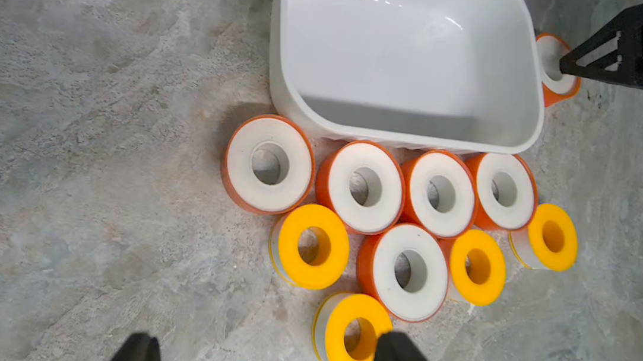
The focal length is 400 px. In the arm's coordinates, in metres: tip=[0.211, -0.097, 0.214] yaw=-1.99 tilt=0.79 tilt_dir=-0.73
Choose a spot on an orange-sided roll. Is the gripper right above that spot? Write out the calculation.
Orange-sided roll: at (502, 178)
Spot straight below the gripper: (181, 276)
Error right in the picture ~ 0.292 m
Error up in the picture ~ 0.077 m
Picture right, in the arm's axes = (cos(yaw), sin(yaw)) = (cos(-1.99), sin(-1.99)) = (-0.407, -0.913)
Picture up, in the arm's axes = (-sin(yaw), cos(yaw)) = (0.913, -0.407)
Move = error right * picture right + error up * picture up = 0.292 * (-0.407, -0.913) + 0.077 * (0.913, -0.407) = (-0.049, -0.298) m
Target = tip + move = (0.211, -0.097) + (-0.049, -0.298) = (0.162, -0.395) m
Length of the move = sqrt((-0.049)**2 + (-0.298)**2) = 0.302 m
Lined up (within 0.02 m)? 0.302 >= 0.02, so no
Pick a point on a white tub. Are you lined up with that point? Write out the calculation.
White tub: at (403, 37)
Spot straight below the gripper: (181, 276)
Error right in the picture ~ 0.204 m
Error up in the picture ~ 0.207 m
Picture right, in the arm's axes = (cos(yaw), sin(yaw)) = (cos(-1.99), sin(-1.99)) = (-0.407, -0.913)
Picture up, in the arm's axes = (-sin(yaw), cos(yaw)) = (0.913, -0.407)
Move = error right * picture right + error up * picture up = 0.204 * (-0.407, -0.913) + 0.207 * (0.913, -0.407) = (0.106, -0.271) m
Target = tip + move = (0.211, -0.097) + (0.106, -0.271) = (0.317, -0.368) m
Length of the move = sqrt(0.106**2 + (-0.271)**2) = 0.291 m
Lined up (within 0.02 m)? 0.291 >= 0.02, so no
